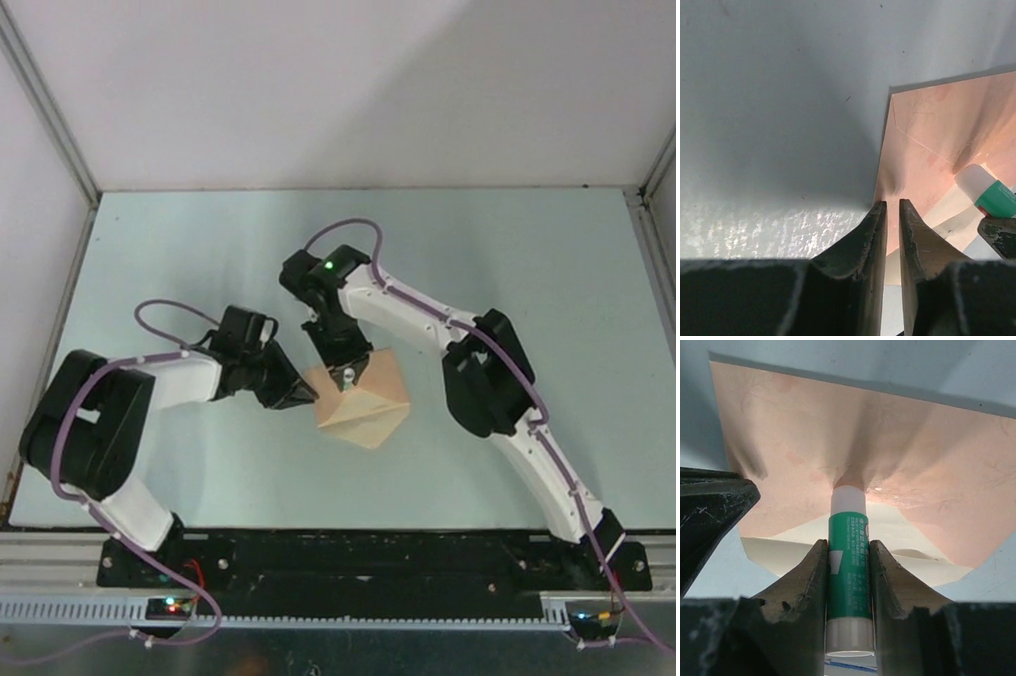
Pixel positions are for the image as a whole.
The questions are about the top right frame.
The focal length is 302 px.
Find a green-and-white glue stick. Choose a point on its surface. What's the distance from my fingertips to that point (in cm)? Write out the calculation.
Where the fingertips would meet: at (890, 207), depth: about 14.9 cm
Green-and-white glue stick: at (990, 192), depth: about 15.8 cm
Forward = object depth - fingertip depth = 15.8 - 14.9 = 0.9 cm
Right of the fingertips: about 5.2 cm
Down from the fingertips: about -0.6 cm
Distance = sqrt(forward^2 + right^2 + down^2) = sqrt(0.9^2 + 5.2^2 + (-0.6)^2) = 5.3 cm
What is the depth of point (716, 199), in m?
0.090
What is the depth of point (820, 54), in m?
0.085
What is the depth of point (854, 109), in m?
0.104
